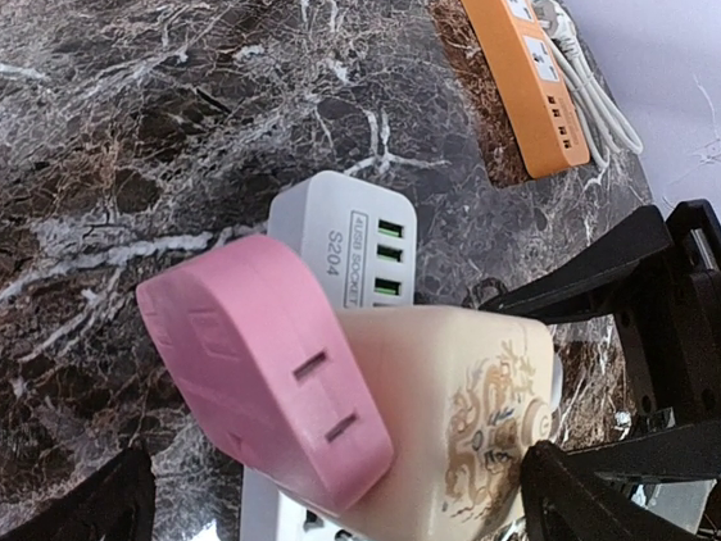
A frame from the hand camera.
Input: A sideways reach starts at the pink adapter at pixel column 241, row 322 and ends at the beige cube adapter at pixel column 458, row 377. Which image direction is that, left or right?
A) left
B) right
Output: B)
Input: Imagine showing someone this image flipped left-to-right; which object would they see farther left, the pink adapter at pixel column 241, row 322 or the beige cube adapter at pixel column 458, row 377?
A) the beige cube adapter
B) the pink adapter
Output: A)
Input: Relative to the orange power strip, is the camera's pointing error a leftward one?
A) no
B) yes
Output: B)
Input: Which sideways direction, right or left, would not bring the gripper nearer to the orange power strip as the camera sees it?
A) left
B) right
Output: A)
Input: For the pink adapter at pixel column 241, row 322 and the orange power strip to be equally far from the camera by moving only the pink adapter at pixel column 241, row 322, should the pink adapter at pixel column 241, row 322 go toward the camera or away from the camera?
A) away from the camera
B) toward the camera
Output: A)
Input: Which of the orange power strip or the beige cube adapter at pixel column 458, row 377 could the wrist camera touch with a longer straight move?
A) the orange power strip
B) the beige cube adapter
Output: A)
